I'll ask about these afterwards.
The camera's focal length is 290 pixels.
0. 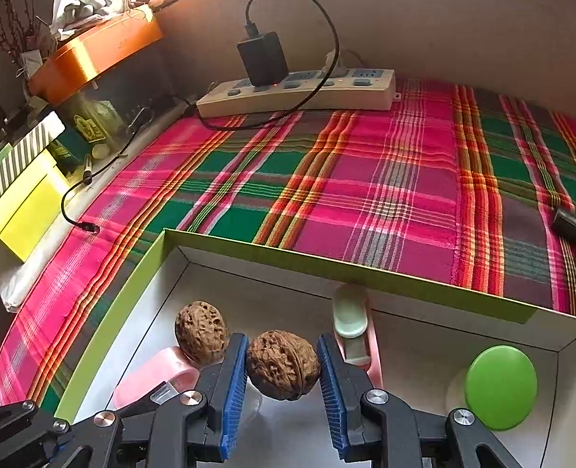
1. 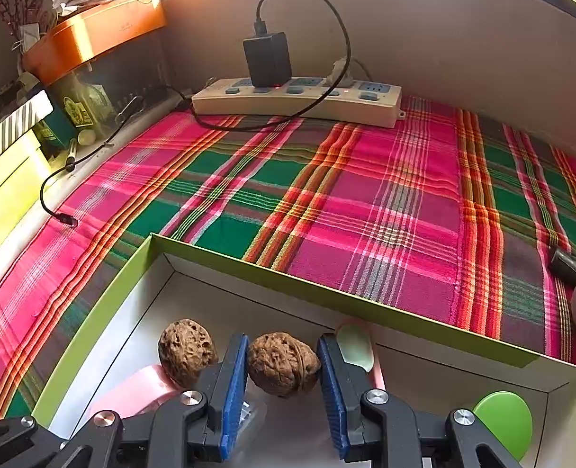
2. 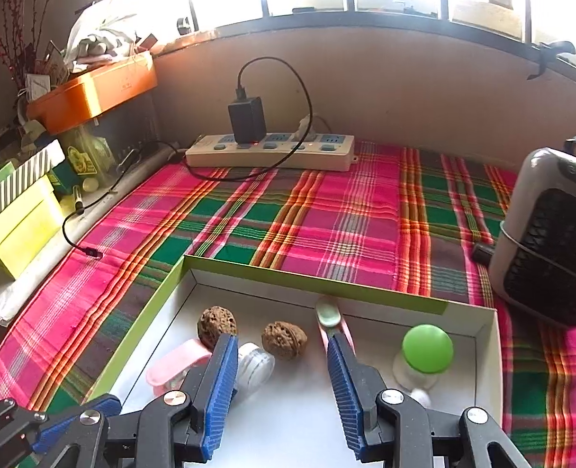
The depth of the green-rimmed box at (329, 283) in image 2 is 19.3cm.
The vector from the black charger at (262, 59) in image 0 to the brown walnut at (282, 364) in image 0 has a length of 33.8cm.
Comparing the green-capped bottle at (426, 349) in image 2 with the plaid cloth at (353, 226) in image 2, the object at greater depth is the plaid cloth.
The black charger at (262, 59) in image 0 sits 31.0cm from the camera.
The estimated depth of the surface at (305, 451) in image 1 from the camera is 10.0cm.
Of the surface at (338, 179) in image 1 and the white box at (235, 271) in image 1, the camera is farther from the surface at (338, 179) in image 1.
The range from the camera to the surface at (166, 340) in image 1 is 11.6cm.
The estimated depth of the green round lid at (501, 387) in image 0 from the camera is 7.4cm.
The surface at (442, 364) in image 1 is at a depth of 11.5cm.
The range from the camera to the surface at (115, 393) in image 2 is 15.4cm.
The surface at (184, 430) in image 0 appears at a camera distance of 6.0cm.
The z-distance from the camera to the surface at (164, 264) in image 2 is 27.7cm.
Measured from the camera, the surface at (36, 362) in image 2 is 19.0cm away.
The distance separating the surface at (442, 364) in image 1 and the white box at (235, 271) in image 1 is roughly 11.1cm.
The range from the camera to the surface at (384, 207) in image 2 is 31.3cm.
